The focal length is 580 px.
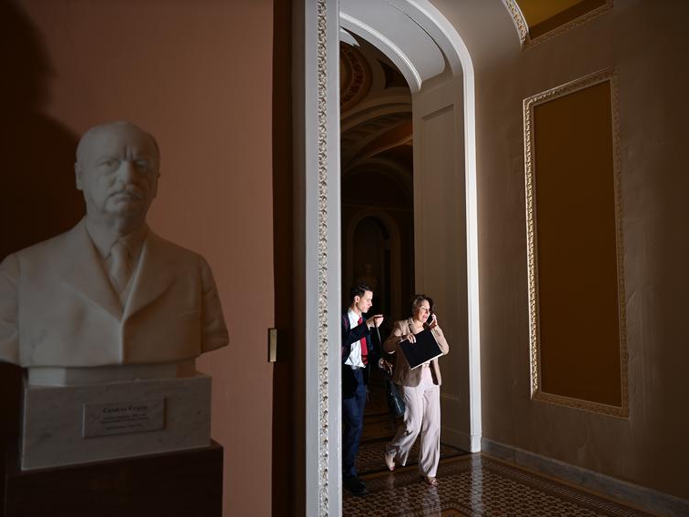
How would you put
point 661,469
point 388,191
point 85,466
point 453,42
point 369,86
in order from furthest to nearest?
point 388,191 → point 369,86 → point 453,42 → point 661,469 → point 85,466

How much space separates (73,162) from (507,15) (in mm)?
4184

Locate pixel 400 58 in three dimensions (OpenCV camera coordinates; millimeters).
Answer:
(575, -2041, 5909)

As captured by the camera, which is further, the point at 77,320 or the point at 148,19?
the point at 148,19

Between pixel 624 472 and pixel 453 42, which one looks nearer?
pixel 624 472

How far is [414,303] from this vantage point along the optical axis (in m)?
4.73

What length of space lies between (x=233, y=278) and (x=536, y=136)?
355cm

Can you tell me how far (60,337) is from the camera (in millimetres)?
1545

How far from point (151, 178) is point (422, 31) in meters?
4.46

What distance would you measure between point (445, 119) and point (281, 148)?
11.8ft

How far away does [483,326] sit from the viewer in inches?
215

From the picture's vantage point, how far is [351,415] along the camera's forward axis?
4304 mm

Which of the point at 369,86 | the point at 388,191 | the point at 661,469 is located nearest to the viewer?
the point at 661,469

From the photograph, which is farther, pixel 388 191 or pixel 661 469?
pixel 388 191

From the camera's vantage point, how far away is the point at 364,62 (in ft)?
25.2

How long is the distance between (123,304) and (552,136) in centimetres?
419

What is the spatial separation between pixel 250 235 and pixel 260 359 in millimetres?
533

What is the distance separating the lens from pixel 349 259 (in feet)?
44.0

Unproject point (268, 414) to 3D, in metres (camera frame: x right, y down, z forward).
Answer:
(-0.33, 0.67, 2.48)

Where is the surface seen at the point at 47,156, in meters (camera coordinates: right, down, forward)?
(-1.08, -0.37, 2.07)

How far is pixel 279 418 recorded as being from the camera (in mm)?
2516

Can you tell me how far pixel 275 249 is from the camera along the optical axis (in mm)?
2537

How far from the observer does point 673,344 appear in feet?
13.0
